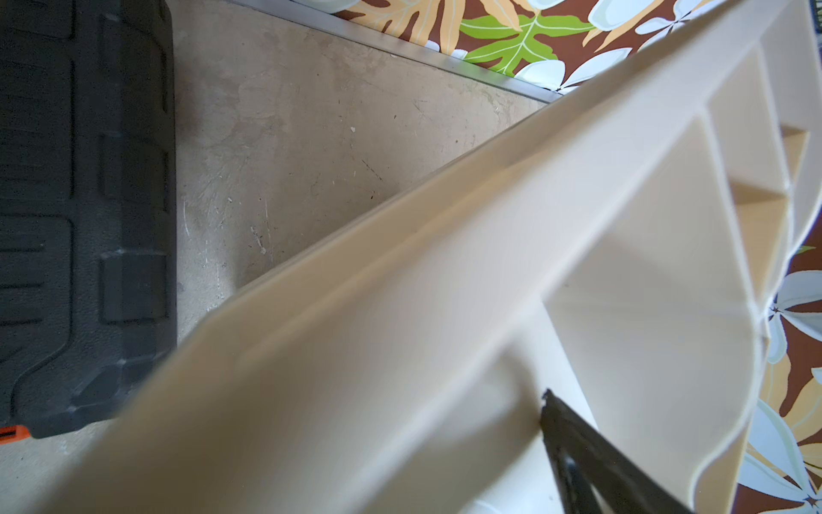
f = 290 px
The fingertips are 21.4 centimeters off the floor.
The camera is 30.1 centimeters above the floor.
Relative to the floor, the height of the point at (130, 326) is 7.8 centimeters.
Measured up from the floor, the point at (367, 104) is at 0.0 centimeters.
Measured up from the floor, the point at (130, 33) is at 7.5 centimeters.
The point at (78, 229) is 7.7 centimeters above the floor.
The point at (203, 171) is 0.0 centimeters above the floor.
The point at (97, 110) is 7.6 centimeters above the floor.
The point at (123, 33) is 7.5 centimeters above the floor.
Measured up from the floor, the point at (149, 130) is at 7.3 centimeters.
